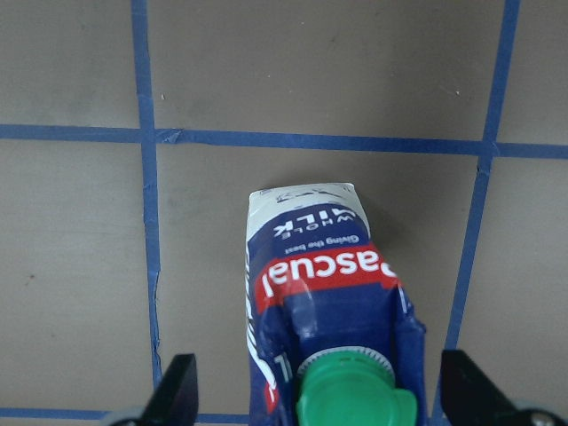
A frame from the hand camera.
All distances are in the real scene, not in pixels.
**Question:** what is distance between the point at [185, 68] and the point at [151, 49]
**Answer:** Approximately 2.5 cm.

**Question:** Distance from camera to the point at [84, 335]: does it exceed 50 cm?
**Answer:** no

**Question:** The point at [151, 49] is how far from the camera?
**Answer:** 26.8 cm from the camera.

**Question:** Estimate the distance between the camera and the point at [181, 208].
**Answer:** Roughly 30.0 cm from the viewpoint.

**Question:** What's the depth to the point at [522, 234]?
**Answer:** Looks like 31.1 cm.

